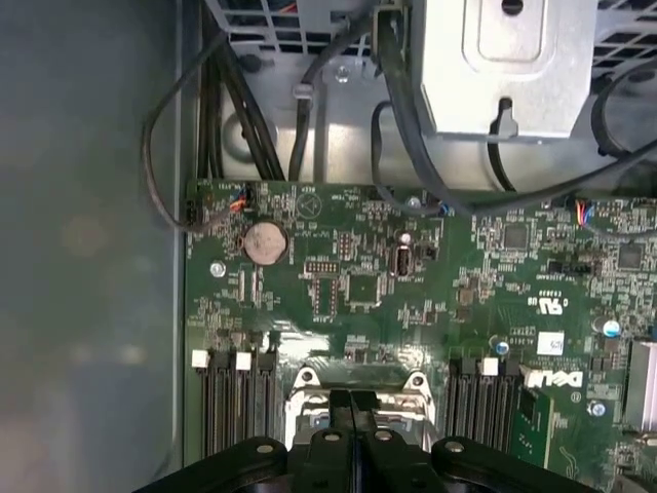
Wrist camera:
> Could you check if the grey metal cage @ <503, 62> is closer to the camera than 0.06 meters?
nope
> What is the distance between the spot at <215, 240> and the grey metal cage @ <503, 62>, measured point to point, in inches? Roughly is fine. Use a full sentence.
From the spot at <215, 240> to the grey metal cage @ <503, 62> it is 6 inches.
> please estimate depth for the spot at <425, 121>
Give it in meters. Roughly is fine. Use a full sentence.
From the viewpoint of this photo, the spot at <425, 121> is 0.12 meters away.
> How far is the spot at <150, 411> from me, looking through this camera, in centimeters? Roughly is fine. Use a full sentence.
Along the camera's viewing axis, the spot at <150, 411> is 18 centimeters out.
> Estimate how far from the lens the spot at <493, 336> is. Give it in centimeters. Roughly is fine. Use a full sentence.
The spot at <493, 336> is at a depth of 21 centimeters.
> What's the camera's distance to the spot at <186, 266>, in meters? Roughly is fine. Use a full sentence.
Relative to the camera, the spot at <186, 266> sits at a depth of 0.20 meters.
